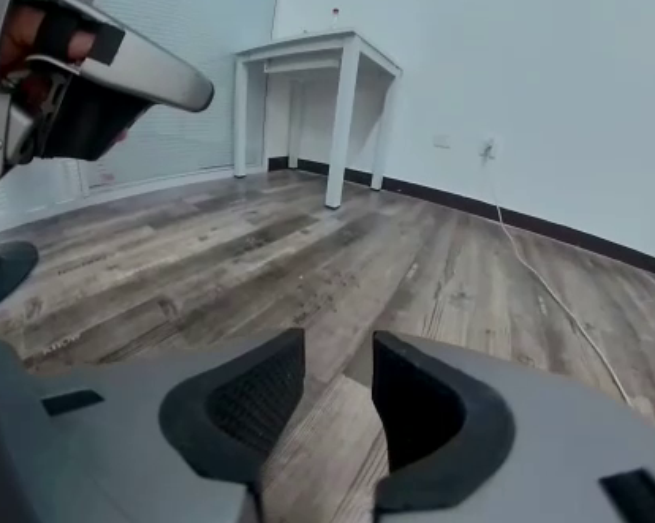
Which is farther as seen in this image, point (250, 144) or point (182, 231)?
point (250, 144)

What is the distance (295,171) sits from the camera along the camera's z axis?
1650 millimetres

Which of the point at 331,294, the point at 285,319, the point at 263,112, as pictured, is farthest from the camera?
the point at 263,112

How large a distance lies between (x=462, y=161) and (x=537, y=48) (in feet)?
2.427

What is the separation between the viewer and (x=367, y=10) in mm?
949

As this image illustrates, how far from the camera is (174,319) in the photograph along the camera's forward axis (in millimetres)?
432

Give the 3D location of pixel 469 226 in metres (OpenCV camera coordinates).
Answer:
(0.674, -0.146, 1.025)

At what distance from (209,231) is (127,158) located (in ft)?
2.270

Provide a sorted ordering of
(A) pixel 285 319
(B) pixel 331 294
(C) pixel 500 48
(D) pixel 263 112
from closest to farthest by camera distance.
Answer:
(A) pixel 285 319, (B) pixel 331 294, (C) pixel 500 48, (D) pixel 263 112

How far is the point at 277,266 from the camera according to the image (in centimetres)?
63.0

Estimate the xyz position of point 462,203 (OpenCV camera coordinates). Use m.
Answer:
(0.765, -0.308, 1.202)

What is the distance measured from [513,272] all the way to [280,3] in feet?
6.389

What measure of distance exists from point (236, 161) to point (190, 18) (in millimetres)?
854

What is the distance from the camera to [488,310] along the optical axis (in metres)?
0.534

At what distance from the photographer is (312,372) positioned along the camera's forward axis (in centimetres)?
38.7

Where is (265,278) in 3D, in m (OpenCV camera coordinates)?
(-0.151, 0.044, 0.582)

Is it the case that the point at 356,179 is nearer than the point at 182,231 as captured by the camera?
No

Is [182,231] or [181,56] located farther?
[181,56]

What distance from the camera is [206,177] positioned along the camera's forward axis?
1.257 m

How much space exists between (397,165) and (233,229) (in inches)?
41.11

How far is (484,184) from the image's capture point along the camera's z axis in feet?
3.598

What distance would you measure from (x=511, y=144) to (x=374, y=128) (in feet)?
2.625

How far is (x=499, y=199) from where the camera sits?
1089mm
